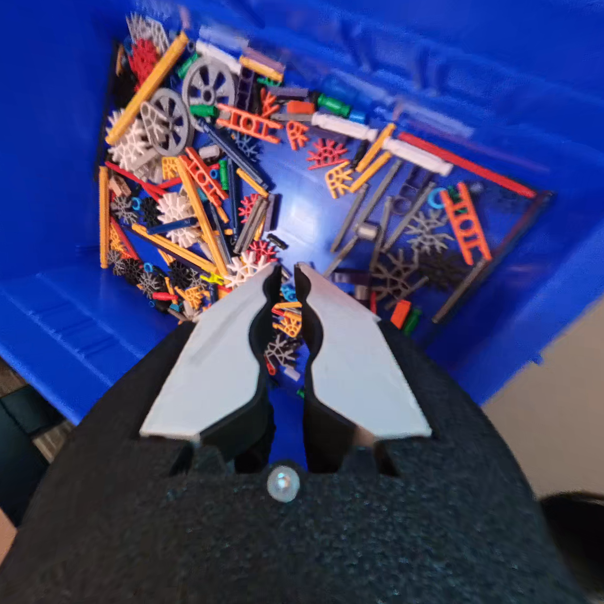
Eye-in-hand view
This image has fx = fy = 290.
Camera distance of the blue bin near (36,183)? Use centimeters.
Depth: 18.6 cm.

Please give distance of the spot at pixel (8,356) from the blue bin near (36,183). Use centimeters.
I get 11.3 cm.

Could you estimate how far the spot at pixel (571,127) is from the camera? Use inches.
Estimated at 3.1 in.

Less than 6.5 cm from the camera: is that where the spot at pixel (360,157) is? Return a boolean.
False

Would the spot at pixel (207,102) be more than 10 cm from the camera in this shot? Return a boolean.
True

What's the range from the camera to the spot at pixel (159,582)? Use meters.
Depth: 0.040 m.

